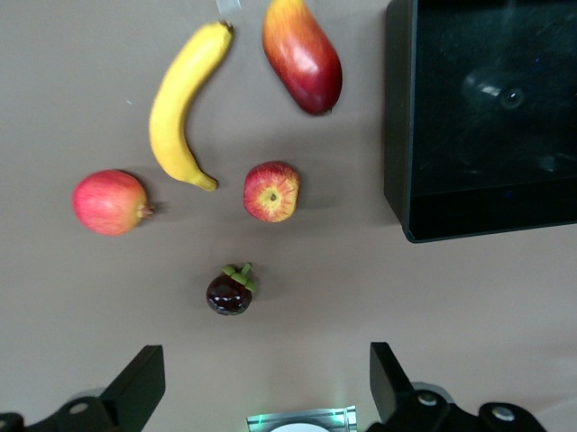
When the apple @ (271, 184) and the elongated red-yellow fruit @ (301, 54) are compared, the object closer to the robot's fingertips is the apple.
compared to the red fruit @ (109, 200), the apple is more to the right in this shot.
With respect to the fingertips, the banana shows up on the left side of the frame.
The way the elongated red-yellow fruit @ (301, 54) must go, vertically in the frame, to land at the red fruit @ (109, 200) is down.
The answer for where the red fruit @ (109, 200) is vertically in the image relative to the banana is down.
